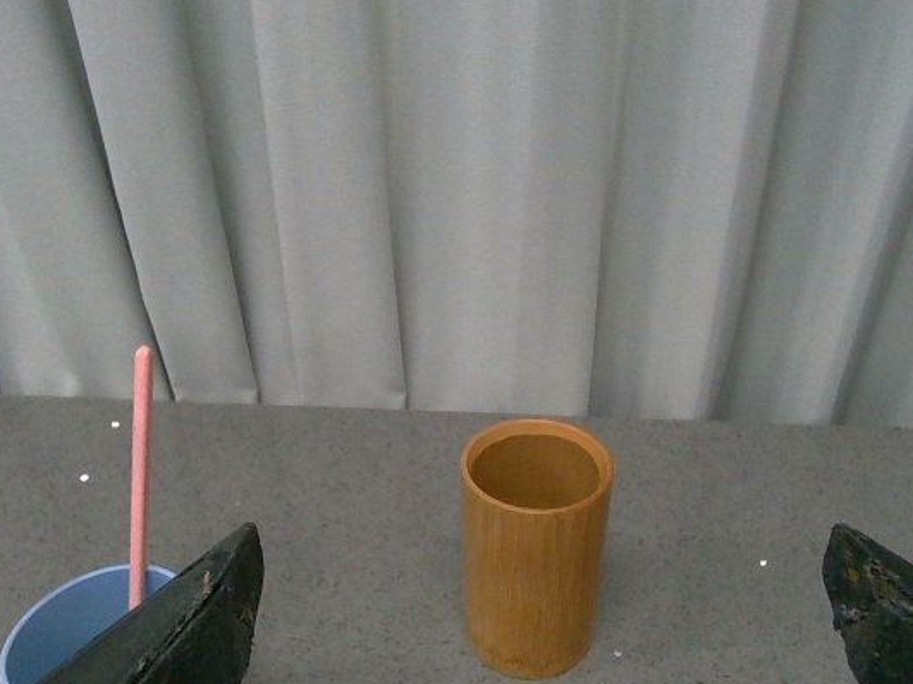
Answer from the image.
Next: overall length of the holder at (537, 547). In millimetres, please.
about 151 mm
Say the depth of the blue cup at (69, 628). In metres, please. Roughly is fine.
about 0.32 m
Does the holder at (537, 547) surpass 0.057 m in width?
yes
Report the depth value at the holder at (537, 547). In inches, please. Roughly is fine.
about 13 in
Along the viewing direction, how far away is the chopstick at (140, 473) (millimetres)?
about 277 mm
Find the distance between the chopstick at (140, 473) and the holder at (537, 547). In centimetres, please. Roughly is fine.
about 18 cm
